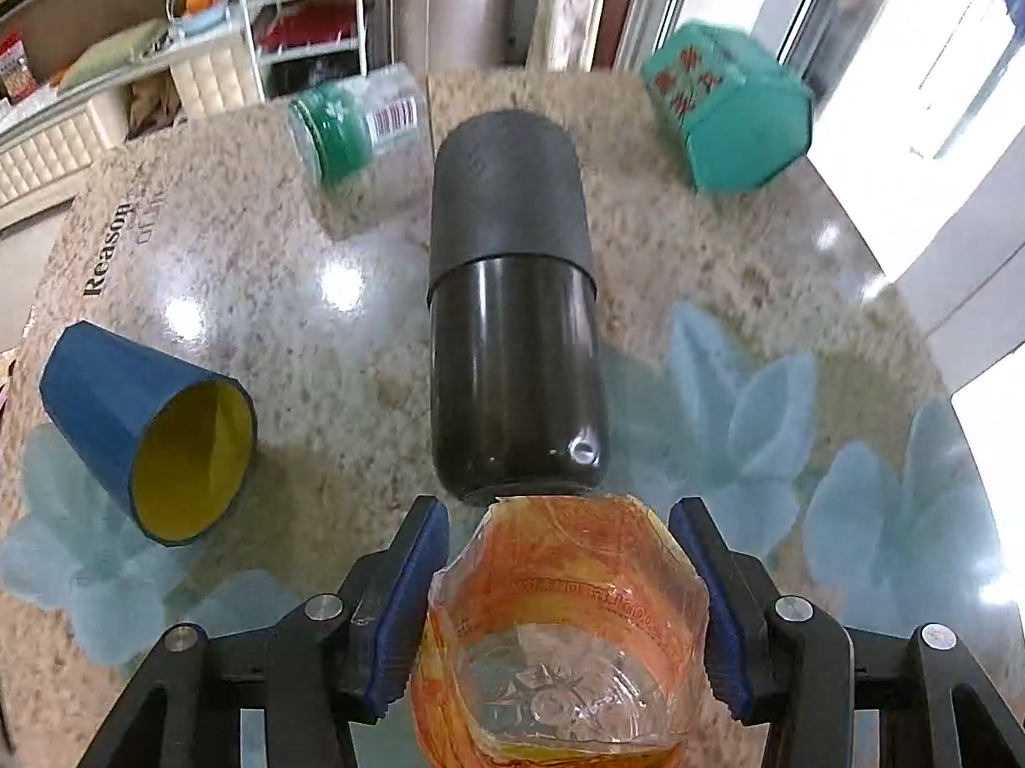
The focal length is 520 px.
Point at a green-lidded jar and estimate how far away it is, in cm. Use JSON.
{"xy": [354, 127], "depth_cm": 24.8}
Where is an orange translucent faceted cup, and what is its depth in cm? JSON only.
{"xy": [564, 666], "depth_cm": 6.8}
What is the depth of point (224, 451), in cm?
19.0
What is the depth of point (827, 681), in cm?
5.5
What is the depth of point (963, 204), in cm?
44.9
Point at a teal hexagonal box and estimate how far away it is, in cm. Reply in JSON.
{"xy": [726, 107], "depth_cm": 26.8}
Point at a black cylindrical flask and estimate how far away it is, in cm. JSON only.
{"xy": [509, 314], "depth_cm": 18.2}
